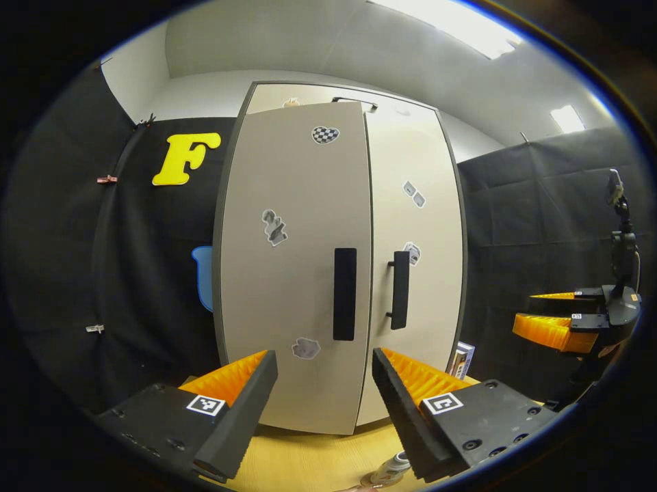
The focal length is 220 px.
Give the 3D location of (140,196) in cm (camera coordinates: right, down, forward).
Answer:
(-92.2, -28.4, 75.6)

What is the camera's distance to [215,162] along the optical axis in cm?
97.8

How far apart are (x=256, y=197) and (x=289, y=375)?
37.7 cm

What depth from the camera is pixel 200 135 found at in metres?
0.932

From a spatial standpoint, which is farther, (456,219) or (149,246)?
(149,246)

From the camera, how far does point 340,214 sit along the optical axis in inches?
13.98

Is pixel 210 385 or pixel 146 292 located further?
pixel 146 292

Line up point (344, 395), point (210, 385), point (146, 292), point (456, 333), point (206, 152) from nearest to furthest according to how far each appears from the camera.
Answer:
point (210, 385)
point (344, 395)
point (456, 333)
point (146, 292)
point (206, 152)

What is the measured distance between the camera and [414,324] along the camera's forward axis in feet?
1.373

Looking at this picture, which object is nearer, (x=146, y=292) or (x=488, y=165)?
(x=146, y=292)

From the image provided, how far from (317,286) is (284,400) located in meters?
0.292

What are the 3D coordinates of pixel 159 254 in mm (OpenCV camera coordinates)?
(-800, 43, 816)

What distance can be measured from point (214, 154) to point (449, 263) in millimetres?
1200

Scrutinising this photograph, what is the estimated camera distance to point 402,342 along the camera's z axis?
406mm

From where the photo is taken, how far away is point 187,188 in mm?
902

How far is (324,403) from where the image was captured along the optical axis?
0.340 m

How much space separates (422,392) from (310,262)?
0.942 ft

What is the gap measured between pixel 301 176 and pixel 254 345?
0.351 metres

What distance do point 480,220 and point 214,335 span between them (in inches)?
65.28

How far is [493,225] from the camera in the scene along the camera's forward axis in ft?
3.316

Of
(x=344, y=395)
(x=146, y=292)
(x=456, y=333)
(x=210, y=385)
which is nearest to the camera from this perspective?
(x=210, y=385)

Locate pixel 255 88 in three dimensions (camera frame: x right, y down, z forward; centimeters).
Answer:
(-20.6, -52.2, 45.1)

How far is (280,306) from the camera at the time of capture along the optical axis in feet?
1.146
